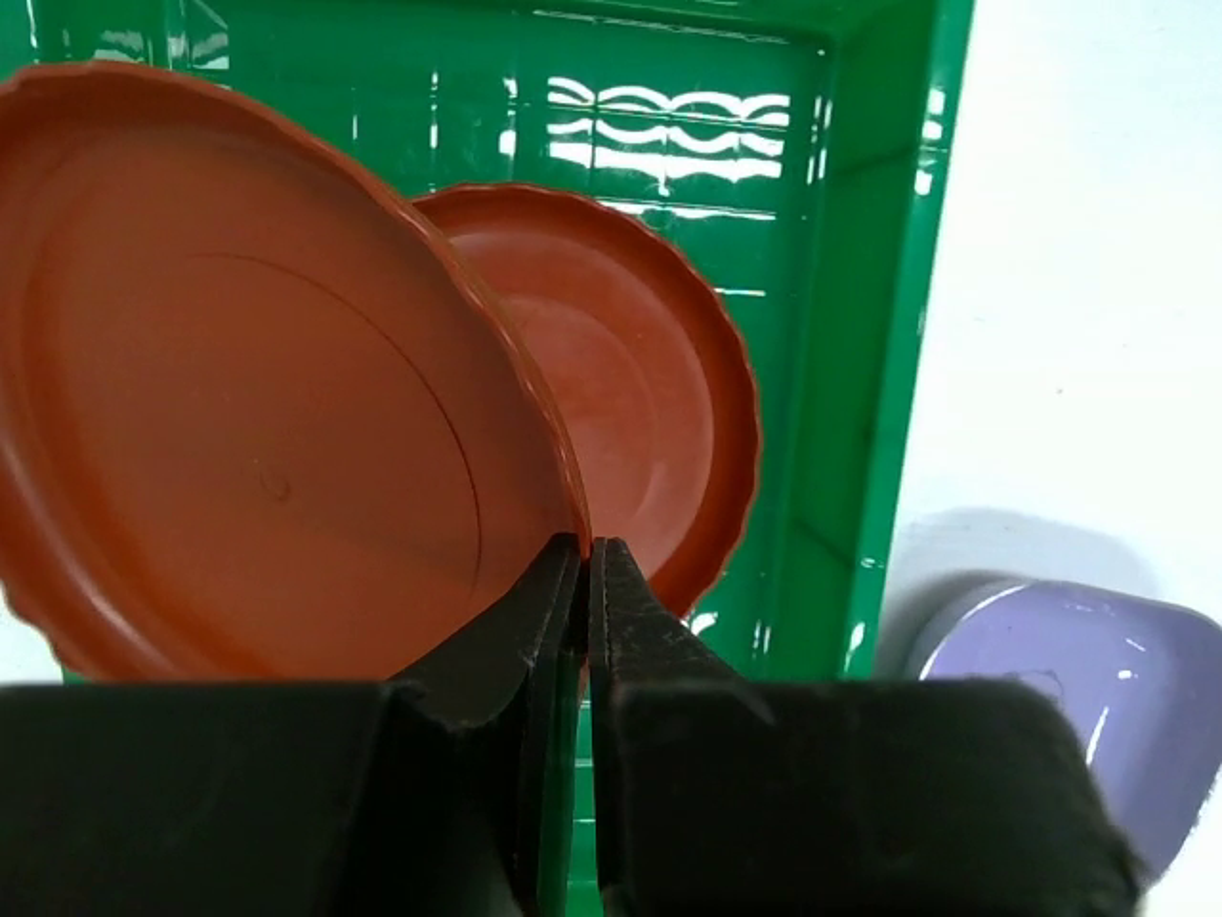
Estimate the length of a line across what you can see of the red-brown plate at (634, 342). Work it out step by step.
Physical size ≈ 14.0 cm
Opposite edges: (531, 185), (730, 549)
Size in the image = √((730 - 531)² + (549 - 185)²) = 415 px
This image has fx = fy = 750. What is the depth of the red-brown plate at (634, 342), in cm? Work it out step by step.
Depth = focal length · physical size / size in the image = 750 · 14.0 / 415 = 25.3 cm
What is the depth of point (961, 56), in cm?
20.1
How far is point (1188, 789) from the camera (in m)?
0.309
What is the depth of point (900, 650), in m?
0.310
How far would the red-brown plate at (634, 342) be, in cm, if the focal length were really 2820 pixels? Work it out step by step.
Depth = focal length · physical size / size in the image = 2820 · 14.0 / 415 = 95.1 cm
